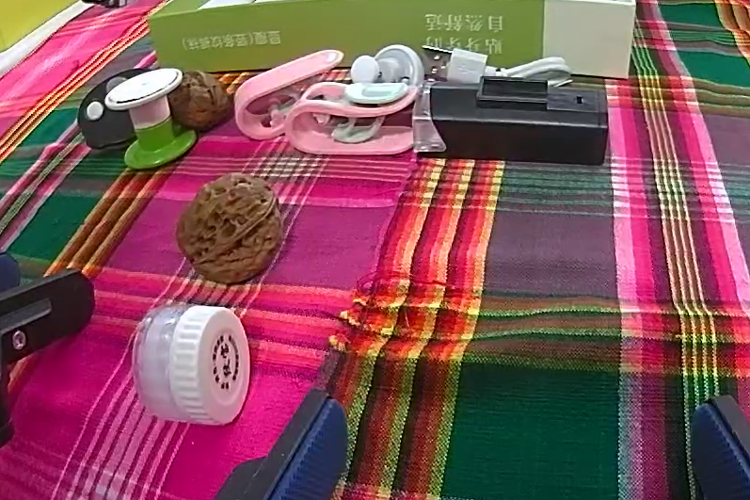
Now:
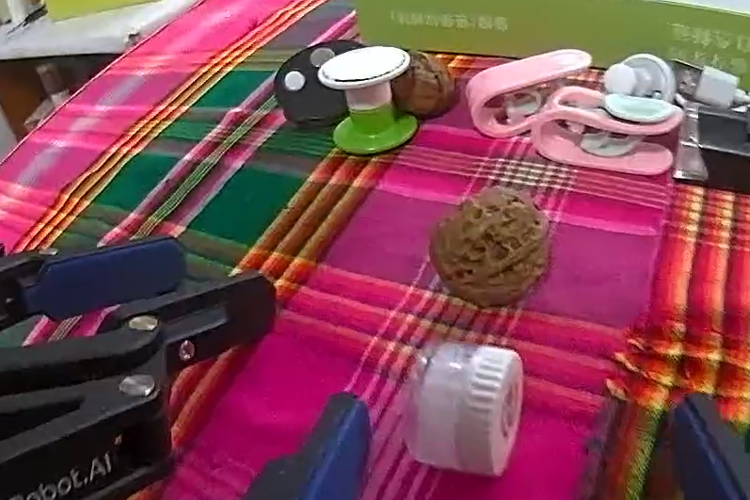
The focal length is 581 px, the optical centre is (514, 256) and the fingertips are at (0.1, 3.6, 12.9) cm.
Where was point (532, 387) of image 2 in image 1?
[264, 349]
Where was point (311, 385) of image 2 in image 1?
[89, 369]
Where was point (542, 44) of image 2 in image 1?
[304, 50]
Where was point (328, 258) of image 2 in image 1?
[111, 261]
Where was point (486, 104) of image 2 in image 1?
[249, 108]
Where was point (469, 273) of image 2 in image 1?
[205, 251]
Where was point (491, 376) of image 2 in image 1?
[194, 330]
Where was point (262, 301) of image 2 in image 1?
[79, 294]
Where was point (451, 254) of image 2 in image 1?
[189, 236]
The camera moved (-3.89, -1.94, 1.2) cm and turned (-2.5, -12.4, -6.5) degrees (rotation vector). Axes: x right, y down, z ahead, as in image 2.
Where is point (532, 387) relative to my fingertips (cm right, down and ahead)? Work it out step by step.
Same point in image 1: (264, 349)
Lens distortion: too large to triangulate
Depth by eye ≈ 13.6 cm
Right of the camera = (x - centre x) * depth / focal length = (532 - 514) * 13.6 / 581 = 0.4 cm
Down from the camera = (y - centre y) * depth / focal length = (387 - 256) * 13.6 / 581 = 3.1 cm
Offset = (right, down, depth) - fingertips = (0.4, 3.1, 13.6) - (0.1, 3.6, 12.9) = (0.3, -0.5, 0.7) cm
Would the fingertips close on that exact spot? maybe
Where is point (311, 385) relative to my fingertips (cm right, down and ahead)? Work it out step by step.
Same point in image 1: (89, 369)
Lens distortion: significant, but it mostly cancels in the depth
Corrected for the turn = (89, 369) rotated by (2.5, 12.4, 6.5) degrees = (252, 295)
Disparity in y = 295 - 385 = -90 px
Pixels from centre = 295 - 256 = 39 px
Depth = (focal length * move down - pixels from centre * move ahead) / disparity = (581 * (-1.94) - 39 * 1.2) / (-90) = (-1127.14 - 46.8) / (-90) = -1173.94 / (-90) = 13.0 cm
Right of the camera ≈ -4.9 cm
Down from the camera ≈ 3.1 cm
Offset = (right, down, depth) - fingertips = (-4.9, 3.1, 13.0) - (0.1, 3.6, 12.9) = (-5.0, -0.5, 0.1) cm
Would the fingertips close on that exact spot? maybe
